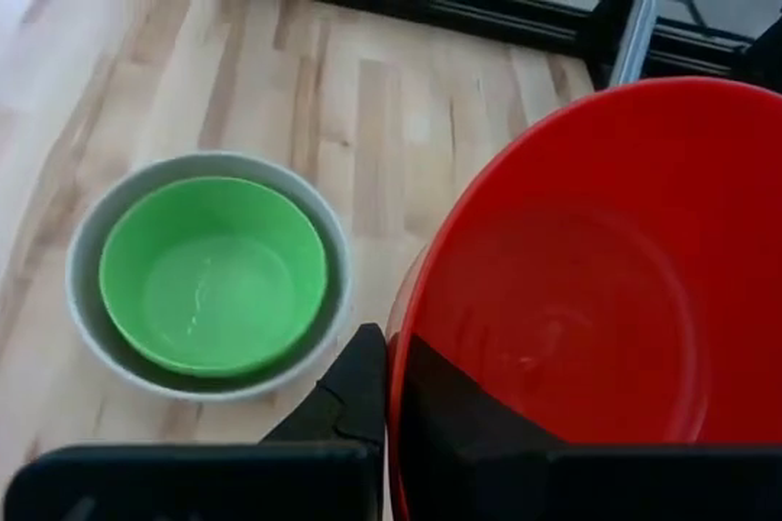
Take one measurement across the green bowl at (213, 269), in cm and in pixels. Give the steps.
Physical size ≈ 12.1 cm
Edges: (100, 277), (325, 277)
Apparent size = 325 − 100 = 225 px
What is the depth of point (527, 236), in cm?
12.6
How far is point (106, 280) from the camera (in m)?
0.25
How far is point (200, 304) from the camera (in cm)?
30.1
